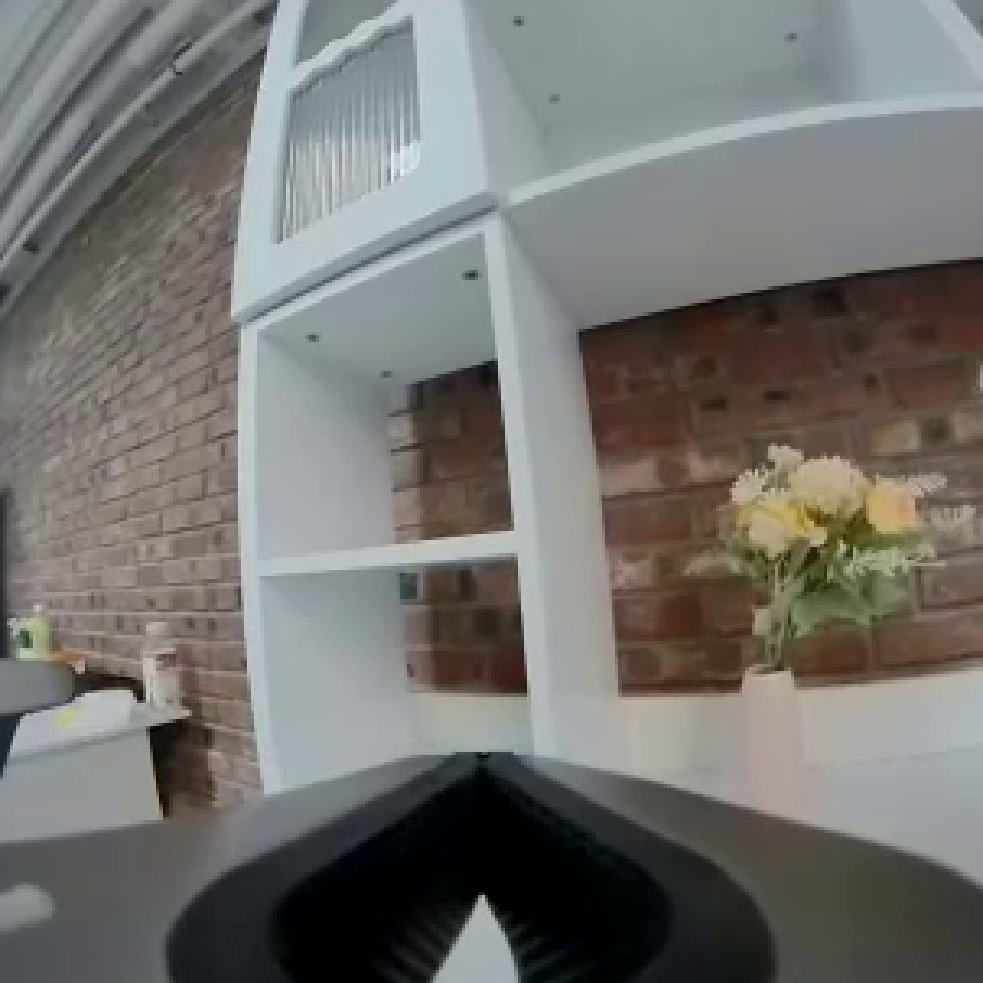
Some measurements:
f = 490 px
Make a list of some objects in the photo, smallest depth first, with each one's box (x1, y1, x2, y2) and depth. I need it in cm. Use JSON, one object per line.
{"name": "yellow flower bouquet", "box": [693, 446, 970, 671], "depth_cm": 31.8}
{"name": "pink vase", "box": [739, 671, 807, 817], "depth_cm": 33.4}
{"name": "white bottle", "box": [140, 618, 182, 710], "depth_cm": 85.7}

